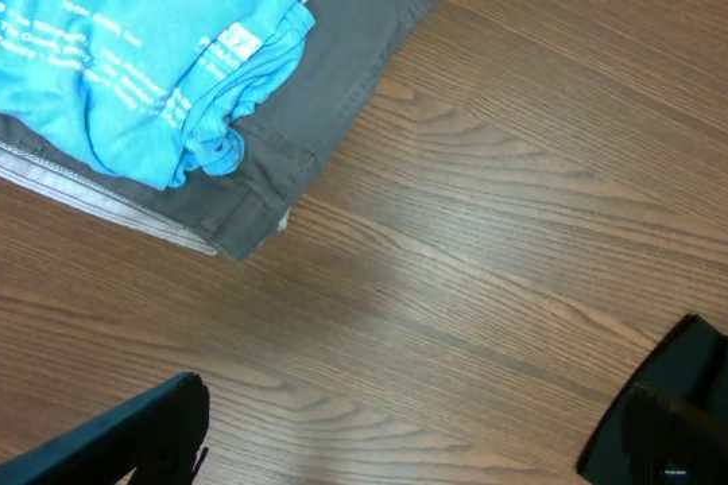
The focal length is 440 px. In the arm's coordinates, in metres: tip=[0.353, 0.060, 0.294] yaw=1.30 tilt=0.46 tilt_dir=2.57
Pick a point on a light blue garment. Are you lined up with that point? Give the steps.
Light blue garment: pixel (130, 78)
Spot straight below the gripper: (368, 273)
Offset right in the picture ≈ -0.156 m
Offset up in the picture ≈ 0.134 m
Picture right, in the arm's axes = (cos(yaw), sin(yaw)) = (cos(1.30), sin(1.30)) = (0.267, 0.964)
Picture up, in the arm's axes = (-sin(yaw), cos(yaw)) = (-0.964, 0.267)
Move = offset right × picture right + offset up × picture up = -0.156 × (0.267, 0.964) + 0.134 × (-0.964, 0.267) = (-0.171, -0.115) m
Goal = tip + move = (0.353, 0.060) + (-0.171, -0.115) = (0.182, -0.055) m
Distance to move = √((-0.171)² + (-0.115)²) = 0.206 m
Lined up (within 0.02 m)? 0.206 ≥ 0.02, so no
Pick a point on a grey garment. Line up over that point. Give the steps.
Grey garment: pixel (229, 208)
Spot straight below the gripper: (368, 273)
Offset right in the picture ≈ -0.098 m
Offset up in the picture ≈ 0.054 m
Picture right, in the arm's axes = (cos(yaw), sin(yaw)) = (cos(1.30), sin(1.30)) = (0.267, 0.964)
Picture up, in the arm's axes = (-sin(yaw), cos(yaw)) = (-0.964, 0.267)
Move = offset right × picture right + offset up × picture up = -0.098 × (0.267, 0.964) + 0.054 × (-0.964, 0.267) = (-0.078, -0.080) m
Goal = tip + move = (0.353, 0.060) + (-0.078, -0.080) = (0.275, -0.020) m
Distance to move = √((-0.078)² + (-0.080)²) = 0.112 m
Lined up before moving (within 0.02 m)? 0.112 ≥ 0.02, so no
